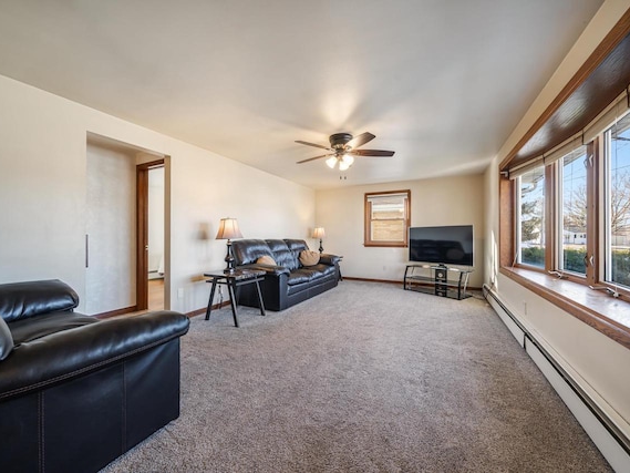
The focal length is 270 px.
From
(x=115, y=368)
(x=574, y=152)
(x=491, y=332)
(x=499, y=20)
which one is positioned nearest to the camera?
(x=115, y=368)

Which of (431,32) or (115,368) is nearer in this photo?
(115,368)

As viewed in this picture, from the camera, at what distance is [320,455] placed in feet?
4.57

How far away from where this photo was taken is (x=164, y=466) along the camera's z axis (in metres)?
1.32

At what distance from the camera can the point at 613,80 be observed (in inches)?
64.6

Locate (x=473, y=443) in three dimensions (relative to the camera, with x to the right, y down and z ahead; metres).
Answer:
(0.85, 1.11, 1.48)

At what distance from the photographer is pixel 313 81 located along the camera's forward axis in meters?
2.20

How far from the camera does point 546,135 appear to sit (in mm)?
2486

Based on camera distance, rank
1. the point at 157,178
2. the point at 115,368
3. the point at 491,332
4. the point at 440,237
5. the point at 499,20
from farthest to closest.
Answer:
the point at 157,178, the point at 440,237, the point at 491,332, the point at 499,20, the point at 115,368

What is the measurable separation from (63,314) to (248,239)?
2.80 meters

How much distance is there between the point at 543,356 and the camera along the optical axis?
2194 millimetres

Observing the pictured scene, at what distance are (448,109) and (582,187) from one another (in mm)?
1330

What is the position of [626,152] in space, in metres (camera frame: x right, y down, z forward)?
(2.05, -0.56, 1.84)

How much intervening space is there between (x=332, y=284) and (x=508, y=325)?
10.1ft

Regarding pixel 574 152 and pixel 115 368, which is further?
pixel 574 152

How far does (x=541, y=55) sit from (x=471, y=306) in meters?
3.50

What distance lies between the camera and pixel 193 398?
73.8 inches

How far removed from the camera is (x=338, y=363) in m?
2.40

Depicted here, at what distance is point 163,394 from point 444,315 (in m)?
3.54

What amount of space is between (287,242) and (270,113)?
3125 mm

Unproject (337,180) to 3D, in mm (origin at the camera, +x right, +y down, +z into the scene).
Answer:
(483, -1245, 6035)

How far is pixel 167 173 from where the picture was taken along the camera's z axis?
3600mm

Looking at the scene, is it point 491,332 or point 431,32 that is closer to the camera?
point 431,32
